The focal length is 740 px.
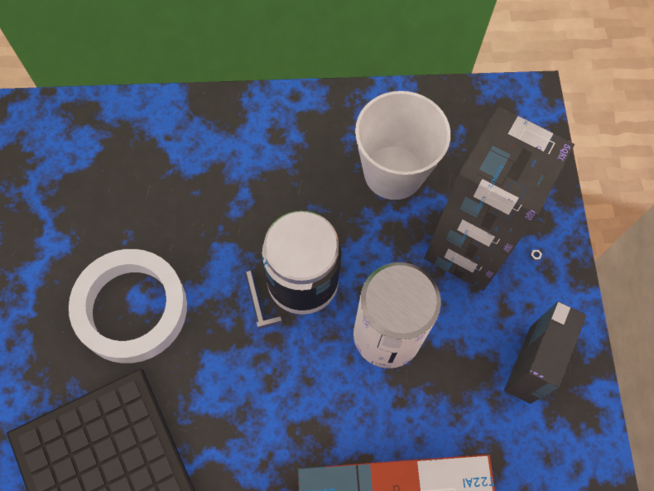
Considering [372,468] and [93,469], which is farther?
[93,469]

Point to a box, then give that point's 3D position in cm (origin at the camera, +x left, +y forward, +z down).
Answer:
(497,197), at (-13.1, 56.8, -3.7)

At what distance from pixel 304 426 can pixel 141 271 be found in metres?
0.220

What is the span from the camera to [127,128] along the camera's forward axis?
2.608 feet

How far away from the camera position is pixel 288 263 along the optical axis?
0.633 meters

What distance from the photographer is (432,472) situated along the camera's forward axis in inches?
23.91

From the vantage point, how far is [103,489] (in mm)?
646

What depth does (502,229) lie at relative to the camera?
0.607 meters

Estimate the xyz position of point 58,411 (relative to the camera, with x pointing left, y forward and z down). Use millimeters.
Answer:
(244, 673, 151)

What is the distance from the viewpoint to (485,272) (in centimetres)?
69.6

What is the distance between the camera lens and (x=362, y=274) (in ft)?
2.428

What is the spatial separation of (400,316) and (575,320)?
15.9 centimetres

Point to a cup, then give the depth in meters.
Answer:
[401,142], 0.781 meters

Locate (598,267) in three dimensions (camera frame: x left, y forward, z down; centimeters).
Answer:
(-54.3, 147.6, 4.3)

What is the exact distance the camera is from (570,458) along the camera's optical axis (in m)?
0.679

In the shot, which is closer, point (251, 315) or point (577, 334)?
point (577, 334)

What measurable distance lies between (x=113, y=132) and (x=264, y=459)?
0.378 m

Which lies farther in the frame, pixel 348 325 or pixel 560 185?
pixel 560 185

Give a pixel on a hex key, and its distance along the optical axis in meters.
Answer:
[257, 305], 0.719 meters

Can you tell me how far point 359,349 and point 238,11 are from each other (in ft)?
2.046
